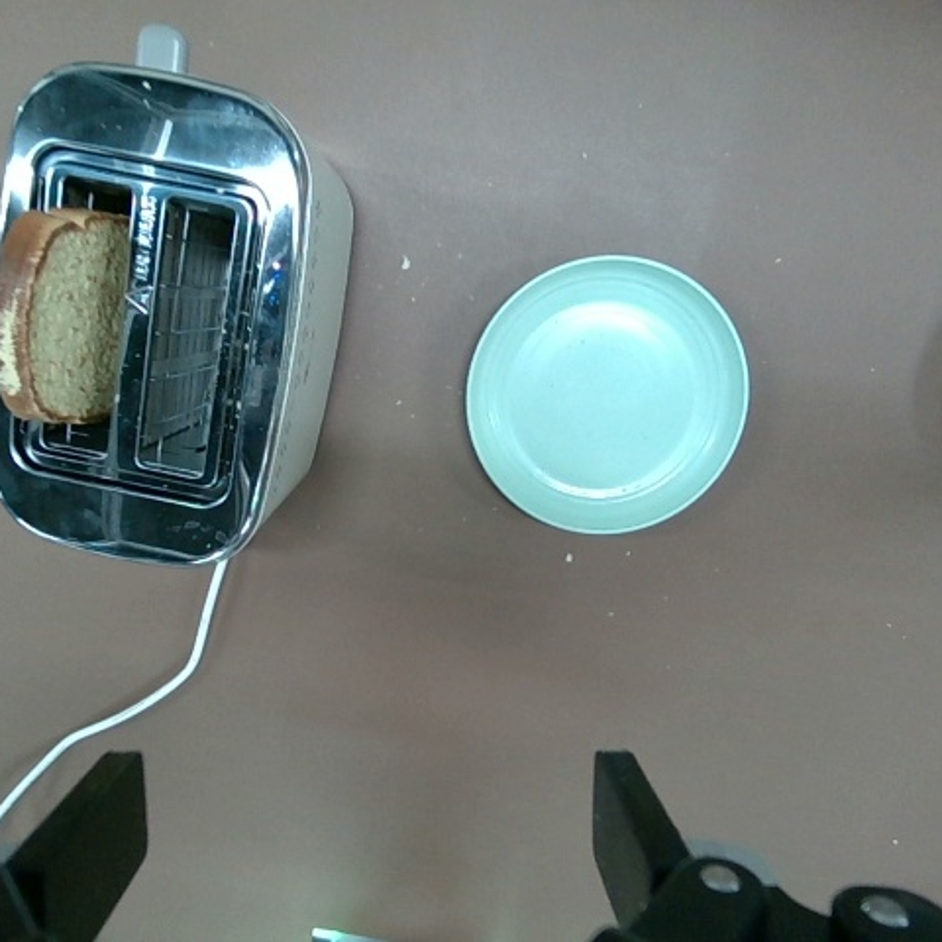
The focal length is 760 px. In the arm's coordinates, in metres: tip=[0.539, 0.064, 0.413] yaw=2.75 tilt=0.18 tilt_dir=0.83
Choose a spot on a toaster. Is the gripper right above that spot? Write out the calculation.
Toaster: pixel (242, 216)
Going straight down, the gripper lands at: (439, 421)
Error right in the picture ~ -0.088 m
Error up in the picture ~ 0.134 m
Picture right, in the arm's axes = (cos(yaw), sin(yaw)) = (cos(2.75), sin(2.75)) = (-0.924, 0.382)
Picture up, in the arm's axes = (-sin(yaw), cos(yaw)) = (-0.382, -0.924)
Move = error right * picture right + error up * picture up = -0.088 * (-0.924, 0.382) + 0.134 * (-0.382, -0.924) = (0.030, -0.157) m
Target = tip + move = (0.539, 0.064) + (0.030, -0.157) = (0.569, -0.093) m
Length of the move = sqrt(0.030**2 + (-0.157)**2) = 0.160 m
Lined up (within 0.02 m)? 0.160 >= 0.02, so no
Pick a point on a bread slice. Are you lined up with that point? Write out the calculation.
Bread slice: pixel (57, 299)
Going straight down, the gripper lands at: (439, 421)
Error right in the picture ~ -0.171 m
Error up in the picture ~ 0.097 m
Picture right, in the arm's axes = (cos(yaw), sin(yaw)) = (cos(2.75), sin(2.75)) = (-0.924, 0.382)
Picture up, in the arm's axes = (-sin(yaw), cos(yaw)) = (-0.382, -0.924)
Move = error right * picture right + error up * picture up = -0.171 * (-0.924, 0.382) + 0.097 * (-0.382, -0.924) = (0.121, -0.155) m
Target = tip + move = (0.539, 0.064) + (0.121, -0.155) = (0.660, -0.091) m
Length of the move = sqrt(0.121**2 + (-0.155)**2) = 0.197 m
Lined up (within 0.02 m)? 0.197 >= 0.02, so no
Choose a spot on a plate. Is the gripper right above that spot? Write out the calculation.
Plate: pixel (607, 387)
Going straight down, the gripper lands at: (439, 421)
Error right in the picture ~ 0.123 m
Error up in the picture ~ 0.025 m
Picture right, in the arm's axes = (cos(yaw), sin(yaw)) = (cos(2.75), sin(2.75)) = (-0.924, 0.382)
Picture up, in the arm's axes = (-sin(yaw), cos(yaw)) = (-0.382, -0.924)
Move = error right * picture right + error up * picture up = 0.123 * (-0.924, 0.382) + 0.025 * (-0.382, -0.924) = (-0.123, 0.024) m
Target = tip + move = (0.539, 0.064) + (-0.123, 0.024) = (0.416, 0.088) m
Length of the move = sqrt((-0.123)**2 + 0.024**2) = 0.125 m
Lined up (within 0.02 m)? 0.125 >= 0.02, so no
